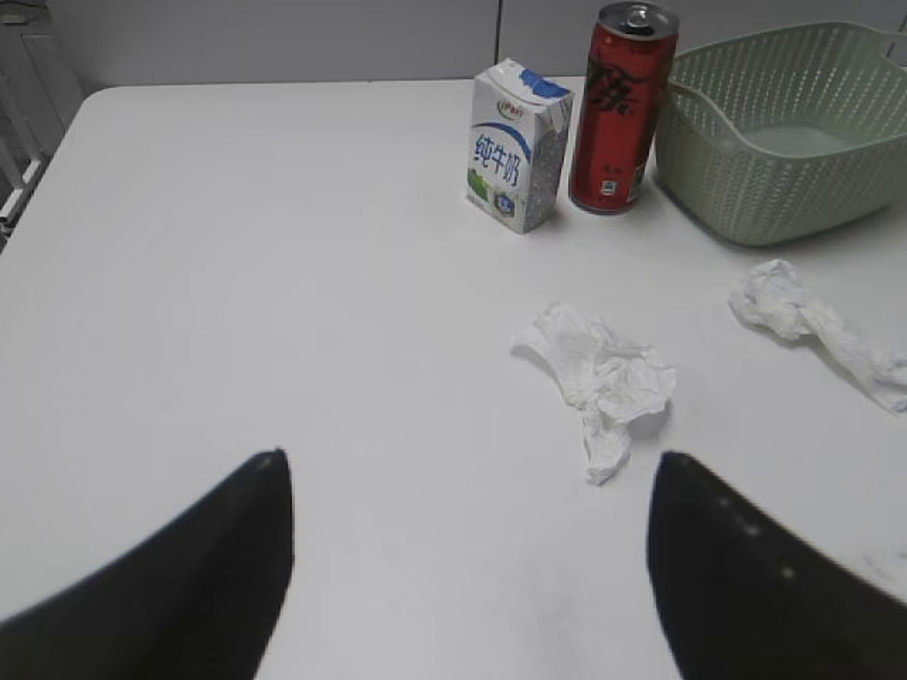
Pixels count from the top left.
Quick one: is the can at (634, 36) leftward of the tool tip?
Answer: no
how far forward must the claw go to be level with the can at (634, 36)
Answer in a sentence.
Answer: Along where the gripper points, the separation between its tips and the can at (634, 36) is 391 mm.
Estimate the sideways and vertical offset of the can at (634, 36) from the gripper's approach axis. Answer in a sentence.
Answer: To center the can at (634, 36) on the tool axis, the gripper moves 110 mm right and 86 mm up.
